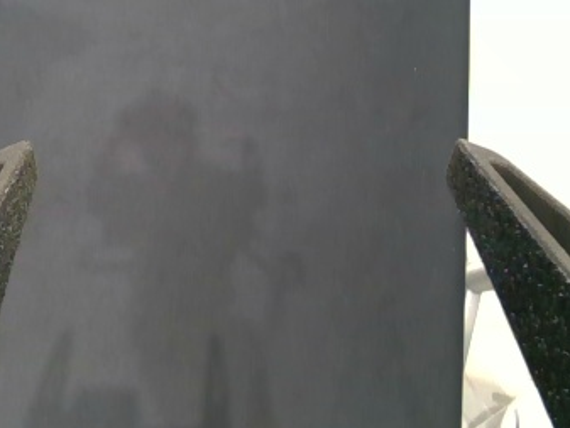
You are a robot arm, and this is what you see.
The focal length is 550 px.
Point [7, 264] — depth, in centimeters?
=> The depth is 10.3 cm.
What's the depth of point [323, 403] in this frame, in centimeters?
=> About 41.3 cm from the camera.
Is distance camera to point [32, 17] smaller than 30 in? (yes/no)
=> Yes
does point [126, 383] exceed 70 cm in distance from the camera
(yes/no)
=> No
